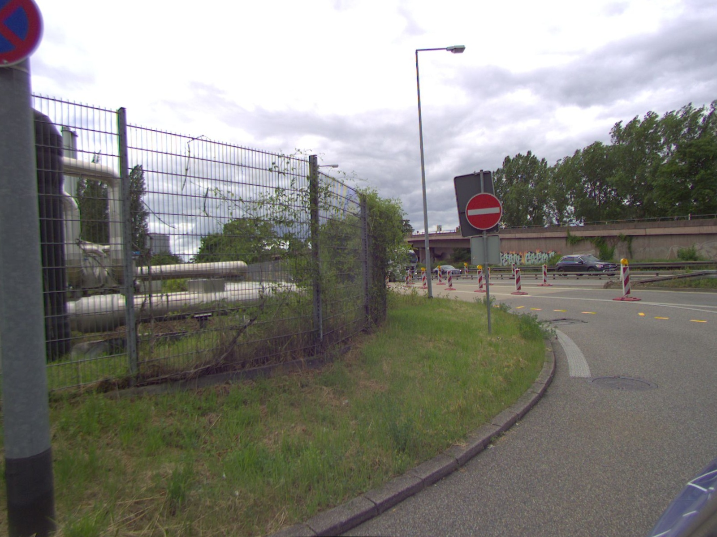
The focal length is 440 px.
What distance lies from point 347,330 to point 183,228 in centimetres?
339

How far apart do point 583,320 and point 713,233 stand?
35948mm

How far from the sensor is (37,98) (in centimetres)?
225

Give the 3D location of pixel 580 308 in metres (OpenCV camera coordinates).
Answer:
(7.32, 1.28, 14.99)

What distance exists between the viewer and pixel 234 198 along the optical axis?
496cm

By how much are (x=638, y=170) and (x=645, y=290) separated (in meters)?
55.4

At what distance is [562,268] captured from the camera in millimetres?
34833

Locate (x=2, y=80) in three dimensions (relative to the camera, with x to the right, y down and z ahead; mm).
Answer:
(-1763, -893, 2133)

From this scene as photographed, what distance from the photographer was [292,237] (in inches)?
221

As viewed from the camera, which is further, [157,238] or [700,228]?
[700,228]

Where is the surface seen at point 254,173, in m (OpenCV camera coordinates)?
(-1.25, -1.09, 5.28)

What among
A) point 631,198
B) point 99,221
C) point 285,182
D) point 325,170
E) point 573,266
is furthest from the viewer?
point 631,198

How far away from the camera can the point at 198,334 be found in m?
8.76

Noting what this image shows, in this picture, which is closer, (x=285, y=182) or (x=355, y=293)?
(x=285, y=182)

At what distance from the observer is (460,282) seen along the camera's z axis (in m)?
35.3

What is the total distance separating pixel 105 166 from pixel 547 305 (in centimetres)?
1742

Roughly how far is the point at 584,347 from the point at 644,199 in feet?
224

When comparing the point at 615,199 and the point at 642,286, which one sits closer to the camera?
the point at 642,286

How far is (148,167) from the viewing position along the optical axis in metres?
4.30

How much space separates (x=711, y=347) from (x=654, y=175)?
198ft

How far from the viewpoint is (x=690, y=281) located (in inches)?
743

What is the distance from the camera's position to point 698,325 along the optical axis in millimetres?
10641

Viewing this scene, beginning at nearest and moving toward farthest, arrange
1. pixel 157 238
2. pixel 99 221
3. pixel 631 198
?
pixel 99 221 < pixel 157 238 < pixel 631 198
